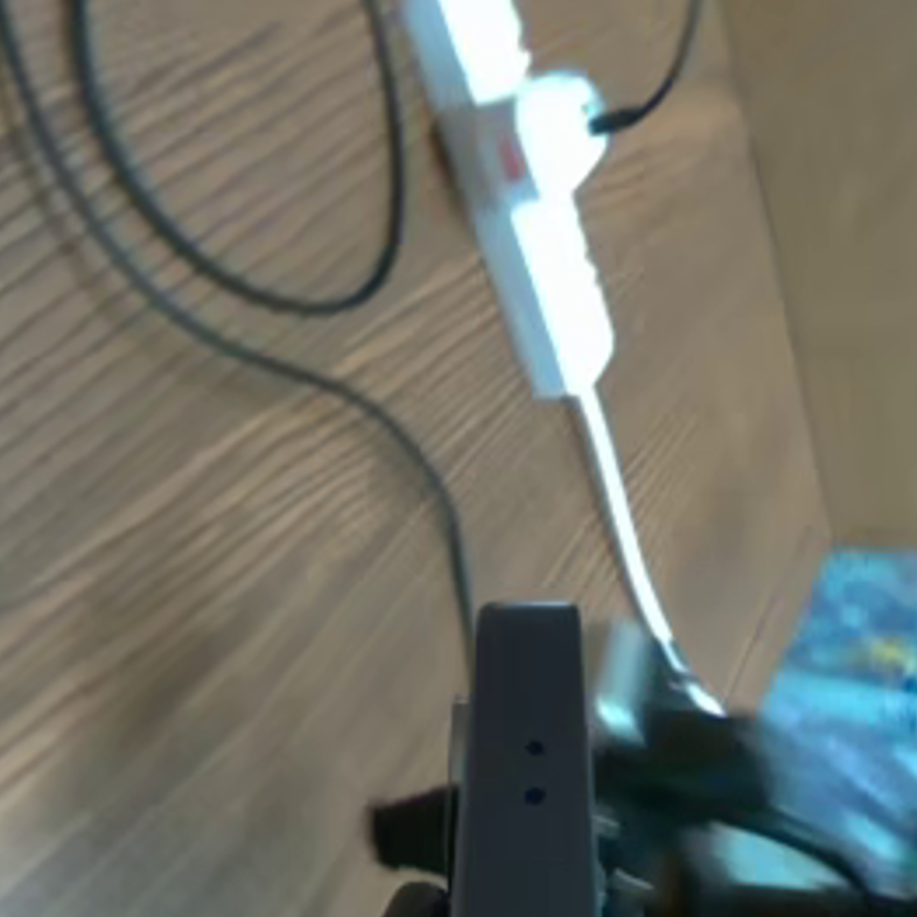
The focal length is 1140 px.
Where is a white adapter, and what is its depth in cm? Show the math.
Pixel: (519, 138)
Edge pixels: (464, 194), (603, 148)
Size in the image = sqrt((603 - 464)^2 + (194 - 148)^2) = 146 px
Physical size: about 6.8 cm
Depth = focal length * physical size / size in the image = 1140 * 6.8 / 146 = 53.1 cm
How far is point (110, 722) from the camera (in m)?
0.36
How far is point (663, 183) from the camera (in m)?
0.74
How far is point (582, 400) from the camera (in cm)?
61.5
